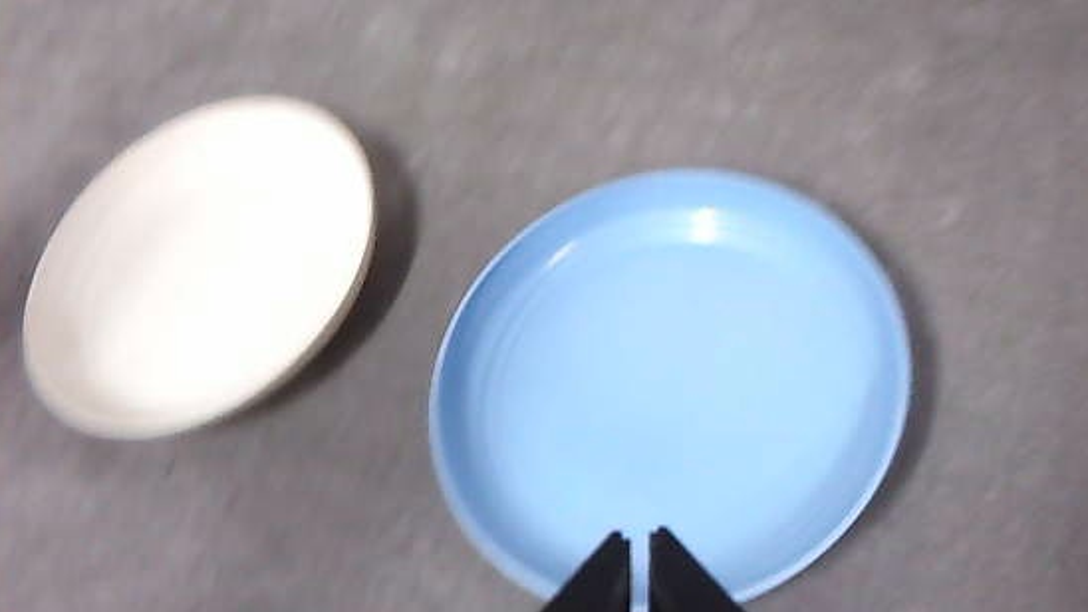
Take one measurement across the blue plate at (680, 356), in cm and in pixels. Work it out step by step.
True size ≈ 19.9 cm
Opposite edges: (431, 433), (908, 348)
Apparent size = sqrt((908 - 431)^2 + (433 - 348)^2) = 485 px
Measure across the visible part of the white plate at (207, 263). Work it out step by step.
True size ≈ 19.7 cm
Opposite edges: (56, 413), (342, 127)
Apparent size = sqrt((342 - 56)^2 + (413 - 127)^2) = 404 px
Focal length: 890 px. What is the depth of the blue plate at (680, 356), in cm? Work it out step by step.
Depth = focal length * true size / apparent size = 890 * 19.9 / 485 = 36.5 cm
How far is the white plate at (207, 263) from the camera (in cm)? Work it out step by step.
Depth = focal length * true size / apparent size = 890 * 19.7 / 404 = 43.4 cm
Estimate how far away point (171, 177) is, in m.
0.503
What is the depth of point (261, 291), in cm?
46.3
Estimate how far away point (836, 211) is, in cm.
40.7
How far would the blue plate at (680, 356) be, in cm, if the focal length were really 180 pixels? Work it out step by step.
Depth = focal length * true size / apparent size = 180 * 19.9 / 485 = 7.4 cm
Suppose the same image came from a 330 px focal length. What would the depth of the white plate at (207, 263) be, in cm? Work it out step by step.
Depth = focal length * true size / apparent size = 330 * 19.7 / 404 = 16.1 cm
